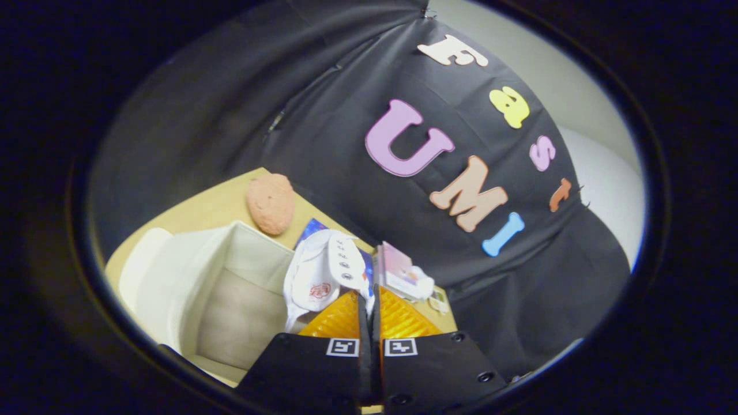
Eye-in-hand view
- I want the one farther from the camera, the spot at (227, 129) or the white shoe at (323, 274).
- The farther one is the spot at (227, 129).
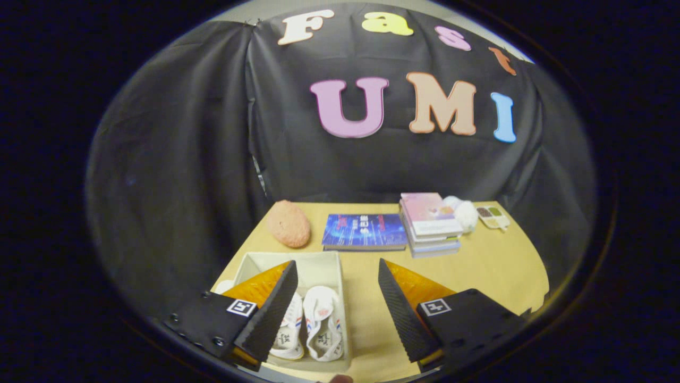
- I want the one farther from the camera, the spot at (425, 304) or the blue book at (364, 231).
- The farther one is the blue book at (364, 231).
